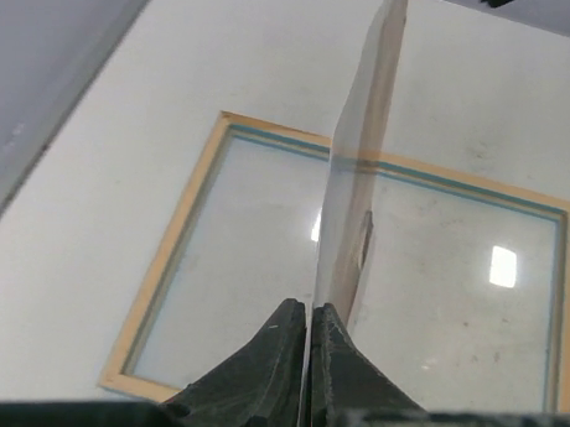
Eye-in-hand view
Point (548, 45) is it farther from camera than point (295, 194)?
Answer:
Yes.
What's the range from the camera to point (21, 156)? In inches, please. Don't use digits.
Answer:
Twenty-five inches.
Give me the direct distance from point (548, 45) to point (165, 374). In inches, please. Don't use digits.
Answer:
Twenty-six inches.
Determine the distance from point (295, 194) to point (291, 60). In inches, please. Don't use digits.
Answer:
Eight inches.
